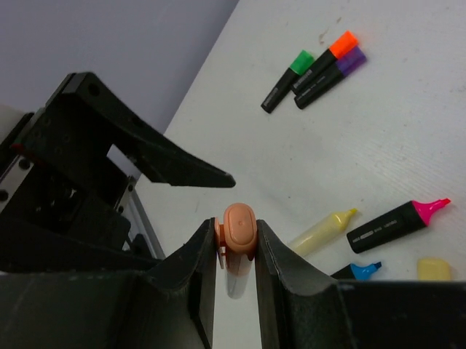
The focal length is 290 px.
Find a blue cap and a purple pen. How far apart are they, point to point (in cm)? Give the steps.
Blue cap: pixel (362, 273), depth ≈ 28.0 cm
Purple pen: pixel (346, 65), depth ≈ 36.2 cm
Gap in the image plane ≈ 23.8 cm
Depth gap = 36.2 − 28.0 = 8.2 cm
Total distance = √(gap in the image plane² + depth gap²) = √(23.8² + 8.2²) = 25.2 cm
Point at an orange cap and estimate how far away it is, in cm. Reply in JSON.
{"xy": [346, 41], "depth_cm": 37.2}
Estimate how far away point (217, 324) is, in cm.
41.2
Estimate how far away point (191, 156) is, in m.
0.202
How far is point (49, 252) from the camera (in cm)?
13.9
